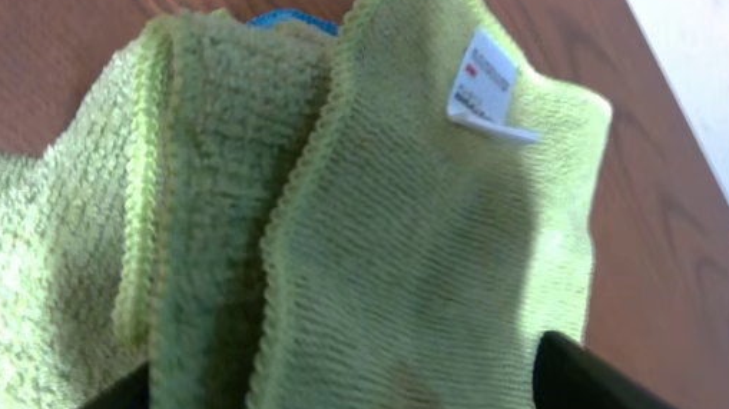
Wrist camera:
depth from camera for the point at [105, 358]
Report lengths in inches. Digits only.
4.5
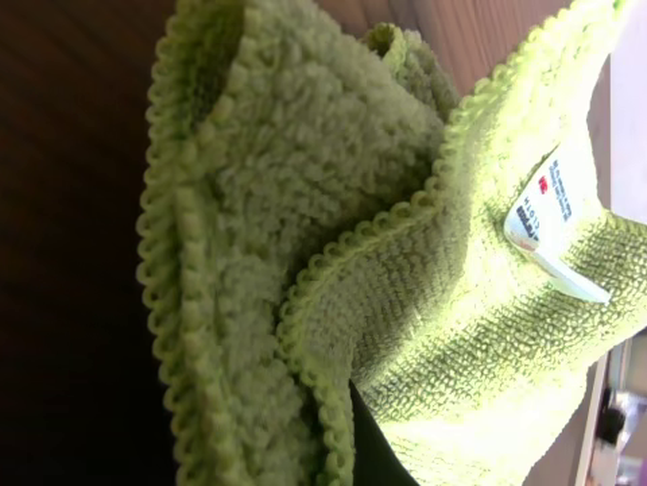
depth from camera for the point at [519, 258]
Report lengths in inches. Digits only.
3.9
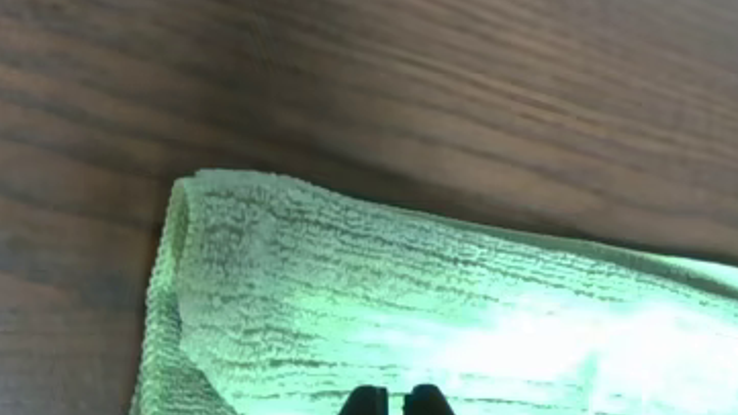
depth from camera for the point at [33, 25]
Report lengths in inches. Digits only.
6.9
